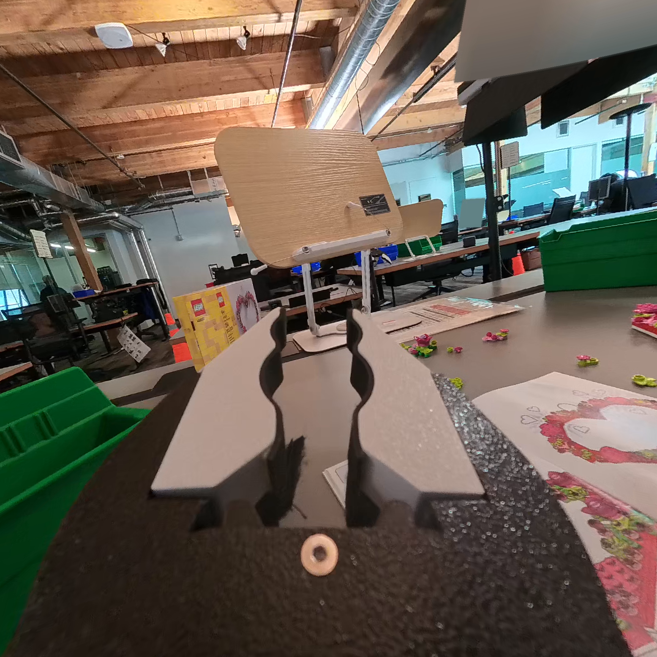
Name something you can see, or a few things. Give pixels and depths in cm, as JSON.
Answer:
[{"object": "instruction sheet", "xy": [602, 451], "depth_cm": 19.7}]

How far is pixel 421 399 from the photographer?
0.086 m

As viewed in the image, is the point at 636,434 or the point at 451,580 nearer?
the point at 451,580

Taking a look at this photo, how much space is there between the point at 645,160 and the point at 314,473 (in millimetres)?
7346

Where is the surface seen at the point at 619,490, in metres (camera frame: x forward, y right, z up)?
(0.170, 0.159, -0.089)

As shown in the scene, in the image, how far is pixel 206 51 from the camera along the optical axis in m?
3.698

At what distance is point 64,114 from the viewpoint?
3.559 m

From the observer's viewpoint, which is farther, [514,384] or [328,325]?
[328,325]

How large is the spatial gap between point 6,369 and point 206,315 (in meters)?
2.578

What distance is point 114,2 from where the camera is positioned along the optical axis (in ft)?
8.385

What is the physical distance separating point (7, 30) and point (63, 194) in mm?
2780

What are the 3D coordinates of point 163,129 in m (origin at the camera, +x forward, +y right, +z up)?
(4.849, -2.600, 3.106)

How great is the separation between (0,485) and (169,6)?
3892 mm

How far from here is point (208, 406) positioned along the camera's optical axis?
3.14 inches

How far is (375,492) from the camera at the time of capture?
0.233ft

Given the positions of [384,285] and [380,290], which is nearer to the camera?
[380,290]

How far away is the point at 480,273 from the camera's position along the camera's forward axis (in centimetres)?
451.4

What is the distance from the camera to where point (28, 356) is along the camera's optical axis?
3.186 meters
